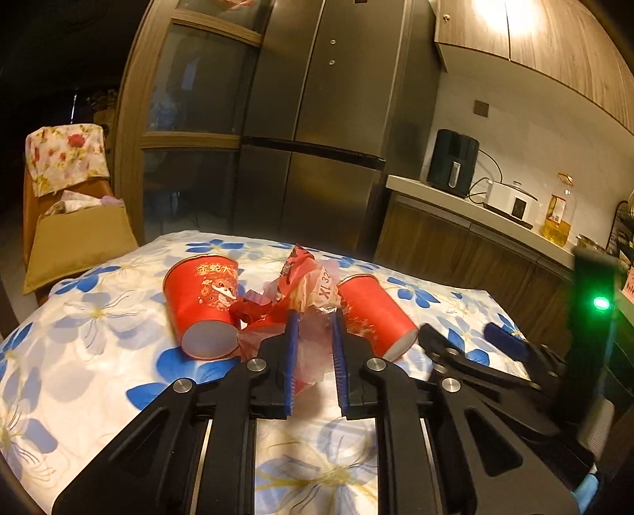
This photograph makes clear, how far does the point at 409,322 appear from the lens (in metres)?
0.215

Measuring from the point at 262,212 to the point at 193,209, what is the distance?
0.380m

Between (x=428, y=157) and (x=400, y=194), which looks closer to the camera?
(x=400, y=194)

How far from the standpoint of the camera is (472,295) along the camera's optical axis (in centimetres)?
47.7

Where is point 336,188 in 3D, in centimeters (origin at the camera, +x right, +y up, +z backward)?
(7.5, 25.1, -84.4)

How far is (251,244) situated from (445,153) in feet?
3.229

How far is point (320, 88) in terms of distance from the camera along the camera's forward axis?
2.471 ft

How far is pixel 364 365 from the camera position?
0.242ft

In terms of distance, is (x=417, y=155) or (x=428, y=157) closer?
(x=417, y=155)

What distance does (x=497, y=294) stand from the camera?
0.704 metres

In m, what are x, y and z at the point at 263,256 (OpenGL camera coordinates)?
(-0.086, 0.005, -0.401)

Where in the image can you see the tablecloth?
[99, 356]

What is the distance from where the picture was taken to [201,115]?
92.4cm

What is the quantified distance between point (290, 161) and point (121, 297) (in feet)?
2.772

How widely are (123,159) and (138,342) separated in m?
0.919

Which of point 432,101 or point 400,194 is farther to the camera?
point 432,101

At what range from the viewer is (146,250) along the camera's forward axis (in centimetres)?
36.0

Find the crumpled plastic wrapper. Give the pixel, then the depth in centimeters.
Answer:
(312, 285), 13.2 centimeters

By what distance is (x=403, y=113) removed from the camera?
0.754 metres
